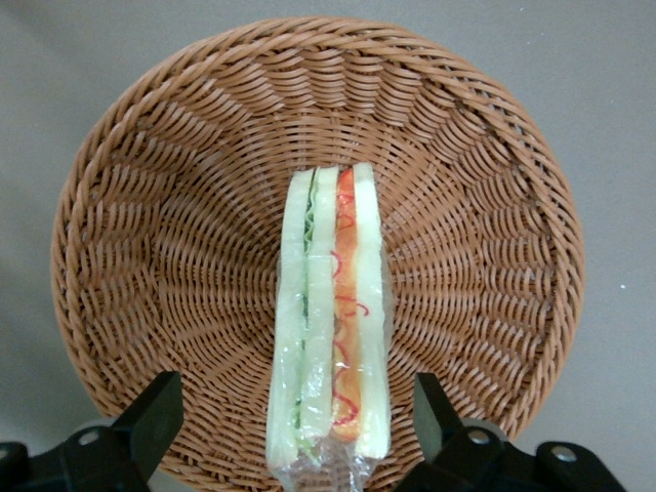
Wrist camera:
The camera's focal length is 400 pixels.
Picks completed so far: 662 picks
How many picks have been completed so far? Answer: 662 picks
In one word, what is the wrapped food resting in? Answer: Basket
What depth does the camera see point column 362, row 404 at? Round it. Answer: 16 cm
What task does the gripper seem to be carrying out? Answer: It seems to be picking up or placing a wrapped sandwich.
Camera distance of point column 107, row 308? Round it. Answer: 24 cm
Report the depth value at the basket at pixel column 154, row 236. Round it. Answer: 26 cm
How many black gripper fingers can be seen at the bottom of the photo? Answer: Two black gripper fingers can be seen.
